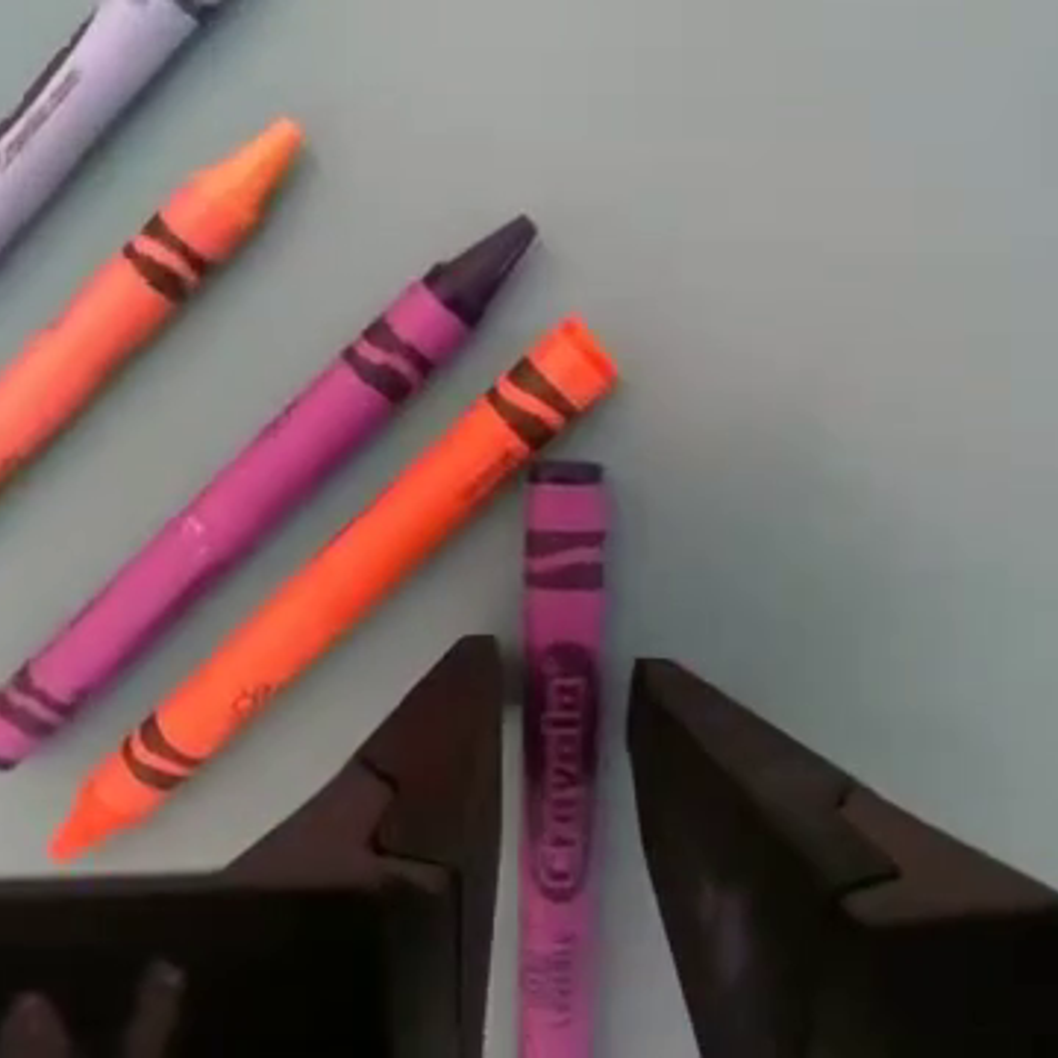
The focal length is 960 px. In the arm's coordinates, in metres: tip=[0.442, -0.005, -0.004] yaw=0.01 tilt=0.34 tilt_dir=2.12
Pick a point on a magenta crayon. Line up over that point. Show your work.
Magenta crayon: pixel (562, 636)
Spot straight below the gripper: (601, 698)
Offset right in the image ≈ -0.003 m
Offset up in the image ≈ 0.009 m
Image right, in the arm's axes = (cos(yaw), sin(yaw)) = (cos(0.01), sin(0.01)) = (1.000, 0.010)
Image up, in the arm's axes = (-sin(yaw), cos(yaw)) = (-0.010, 1.000)
Move = offset right * image right + offset up * image up = -0.003 * (1.000, 0.010) + 0.009 * (-0.010, 1.000) = (-0.003, 0.009) m
Target = tip + move = (0.442, -0.005) + (-0.003, 0.009) = (0.439, 0.004) m
Distance to move = sqrt((-0.003)^2 + 0.009^2) = 0.009 m
Already lined up (within 0.02 m)? 0.009 < 0.02, so yes
